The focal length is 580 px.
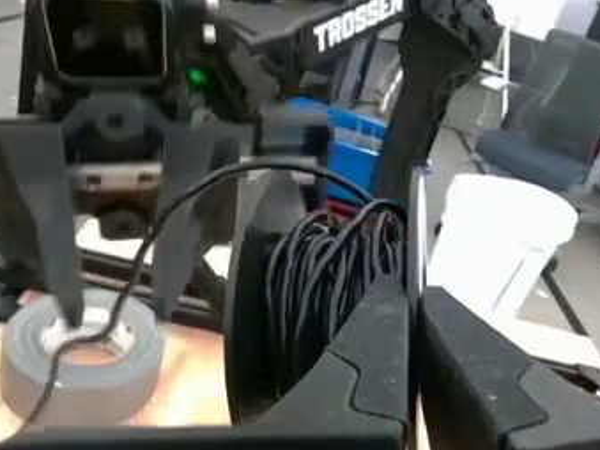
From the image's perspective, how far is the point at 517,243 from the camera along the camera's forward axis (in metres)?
1.710

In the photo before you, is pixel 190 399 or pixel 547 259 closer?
pixel 190 399

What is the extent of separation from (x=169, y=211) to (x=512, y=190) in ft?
6.009

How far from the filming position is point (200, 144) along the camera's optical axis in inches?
9.41

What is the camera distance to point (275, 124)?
272 mm

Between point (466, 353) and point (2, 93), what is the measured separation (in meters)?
3.225

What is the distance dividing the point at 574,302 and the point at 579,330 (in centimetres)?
25.6

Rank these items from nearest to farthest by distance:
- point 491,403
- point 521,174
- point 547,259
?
point 491,403, point 547,259, point 521,174

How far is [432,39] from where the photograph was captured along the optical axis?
1.617 ft

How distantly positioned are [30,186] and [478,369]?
17.8cm

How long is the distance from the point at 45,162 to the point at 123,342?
38.3cm

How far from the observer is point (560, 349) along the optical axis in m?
0.781

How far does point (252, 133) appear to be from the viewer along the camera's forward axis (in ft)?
0.858

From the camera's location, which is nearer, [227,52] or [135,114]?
[135,114]

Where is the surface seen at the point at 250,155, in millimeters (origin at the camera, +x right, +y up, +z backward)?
(-22, 32, -262)

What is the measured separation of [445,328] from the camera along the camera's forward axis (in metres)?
0.083

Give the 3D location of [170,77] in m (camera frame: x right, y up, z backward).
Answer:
(-0.053, 0.062, -0.245)

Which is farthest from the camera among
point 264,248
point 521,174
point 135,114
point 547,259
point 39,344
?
point 521,174

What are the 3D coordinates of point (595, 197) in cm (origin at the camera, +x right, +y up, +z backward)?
(192.2, 17.7, -354.0)

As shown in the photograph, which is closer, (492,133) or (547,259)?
(547,259)

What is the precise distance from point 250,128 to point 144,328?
359mm

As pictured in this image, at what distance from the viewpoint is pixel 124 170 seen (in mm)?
245

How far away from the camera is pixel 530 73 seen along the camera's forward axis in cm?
293.4
